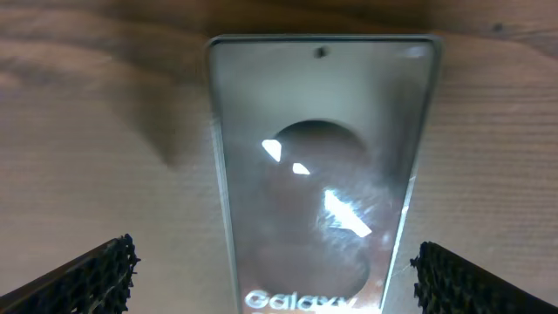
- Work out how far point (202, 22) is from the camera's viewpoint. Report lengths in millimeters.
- 98 mm.
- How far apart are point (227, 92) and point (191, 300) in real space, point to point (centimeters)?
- 12.9 cm.
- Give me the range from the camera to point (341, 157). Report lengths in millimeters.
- 110 mm.
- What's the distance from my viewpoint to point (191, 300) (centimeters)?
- 16.5 cm.
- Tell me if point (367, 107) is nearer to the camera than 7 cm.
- No.
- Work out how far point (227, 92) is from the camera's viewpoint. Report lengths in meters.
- 0.101 m.
